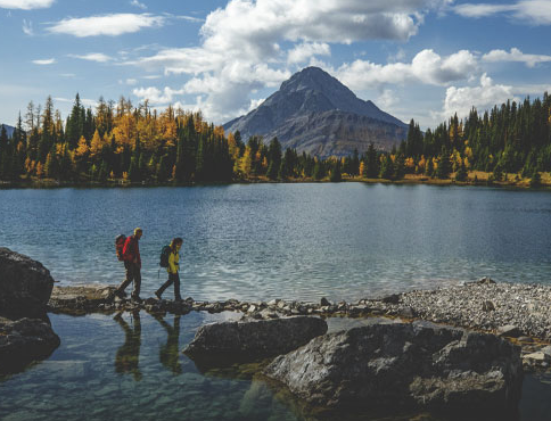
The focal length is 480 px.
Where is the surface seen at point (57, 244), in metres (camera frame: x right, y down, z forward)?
(-20.52, 3.21, 45.54)

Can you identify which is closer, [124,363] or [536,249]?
[124,363]

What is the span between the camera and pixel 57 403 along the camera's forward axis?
536 inches

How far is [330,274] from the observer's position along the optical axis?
111 ft

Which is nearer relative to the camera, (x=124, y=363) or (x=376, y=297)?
(x=124, y=363)

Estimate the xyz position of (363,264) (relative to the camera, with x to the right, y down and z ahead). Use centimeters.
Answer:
(705, 434, 3797)

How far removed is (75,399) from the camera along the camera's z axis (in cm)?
1386

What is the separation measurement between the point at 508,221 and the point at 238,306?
63343mm

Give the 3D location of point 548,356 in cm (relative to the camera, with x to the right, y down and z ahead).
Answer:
(967, 520, 1666)

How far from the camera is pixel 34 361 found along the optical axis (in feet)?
55.1

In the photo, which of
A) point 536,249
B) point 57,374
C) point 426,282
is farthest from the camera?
point 536,249

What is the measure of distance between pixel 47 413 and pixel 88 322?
9106 millimetres

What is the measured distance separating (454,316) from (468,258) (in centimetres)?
2157

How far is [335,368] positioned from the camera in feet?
46.1

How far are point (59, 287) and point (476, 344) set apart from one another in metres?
23.0

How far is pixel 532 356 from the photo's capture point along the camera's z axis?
16.7 m

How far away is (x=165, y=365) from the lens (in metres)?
16.8

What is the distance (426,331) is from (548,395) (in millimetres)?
4027

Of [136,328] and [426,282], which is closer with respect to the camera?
[136,328]

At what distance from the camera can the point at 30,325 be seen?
61.1 feet

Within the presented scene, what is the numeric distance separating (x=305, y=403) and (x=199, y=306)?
1158 cm

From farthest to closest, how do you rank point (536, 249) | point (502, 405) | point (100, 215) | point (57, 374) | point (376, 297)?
point (100, 215) > point (536, 249) > point (376, 297) > point (57, 374) > point (502, 405)

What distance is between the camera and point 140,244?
47570 millimetres
